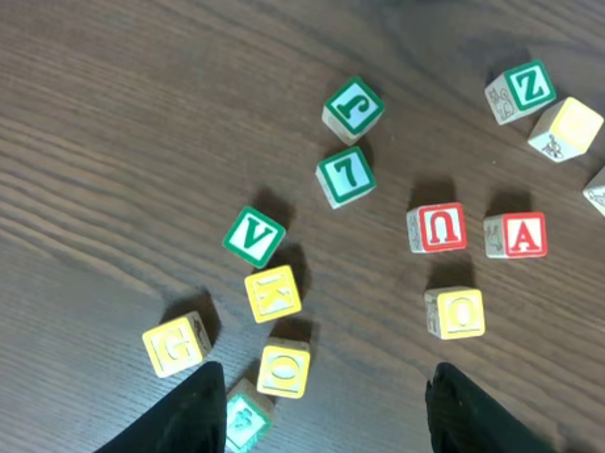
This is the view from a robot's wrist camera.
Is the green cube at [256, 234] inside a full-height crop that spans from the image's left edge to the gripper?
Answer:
yes
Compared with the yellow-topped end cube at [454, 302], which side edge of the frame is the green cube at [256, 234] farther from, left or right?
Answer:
right
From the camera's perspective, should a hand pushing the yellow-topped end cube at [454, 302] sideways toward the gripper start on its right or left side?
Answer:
right
